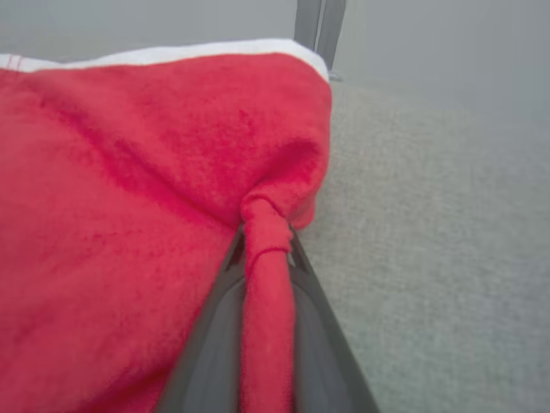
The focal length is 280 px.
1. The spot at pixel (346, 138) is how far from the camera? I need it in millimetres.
Approximately 177 mm.
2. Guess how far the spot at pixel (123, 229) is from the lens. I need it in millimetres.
Approximately 98 mm.
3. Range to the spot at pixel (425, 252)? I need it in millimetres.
Approximately 127 mm.
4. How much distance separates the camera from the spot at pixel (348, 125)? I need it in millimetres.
Approximately 188 mm.
